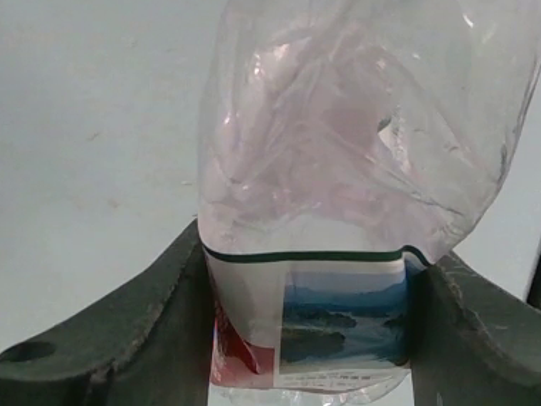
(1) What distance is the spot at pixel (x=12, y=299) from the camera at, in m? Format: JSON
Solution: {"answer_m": 0.324}
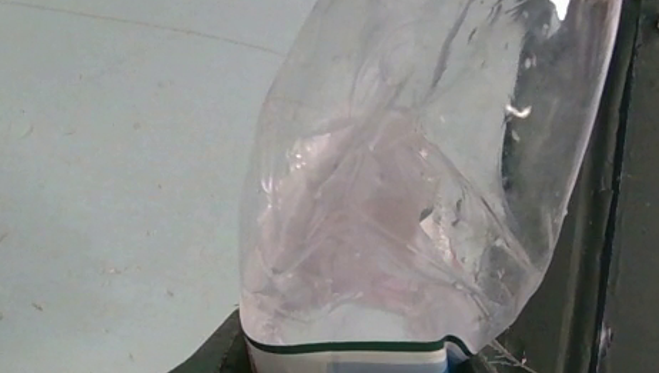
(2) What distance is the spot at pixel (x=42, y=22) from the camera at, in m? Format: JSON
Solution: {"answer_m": 0.329}
